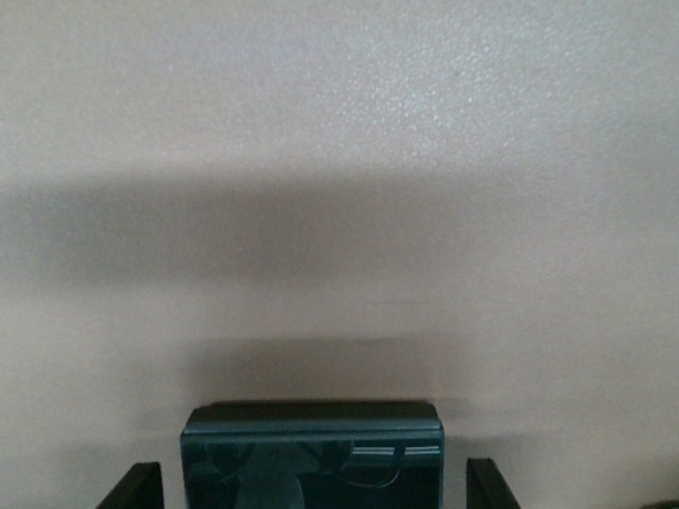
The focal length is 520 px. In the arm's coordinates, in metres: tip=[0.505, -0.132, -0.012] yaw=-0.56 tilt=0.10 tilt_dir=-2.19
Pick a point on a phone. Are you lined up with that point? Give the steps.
Phone: at (310, 500)
Spot straight below the gripper: (315, 470)
Offset right in the image: about 0.000 m
Offset up in the image: about 0.004 m
Image right, in the arm's axes = (cos(yaw), sin(yaw)) = (cos(-0.56), sin(-0.56)) = (0.847, -0.531)
Image up, in the arm's axes = (-sin(yaw), cos(yaw)) = (0.531, 0.847)
Move = offset right * image right + offset up * image up = 0.000 * (0.847, -0.531) + 0.004 * (0.531, 0.847) = (0.002, 0.003) m
Goal = tip + move = (0.505, -0.132) + (0.002, 0.003) = (0.507, -0.129) m
Length of the move = sqrt(0.002^2 + 0.003^2) = 0.004 m
Lined up (within 0.02 m)? 0.004 < 0.02, so yes
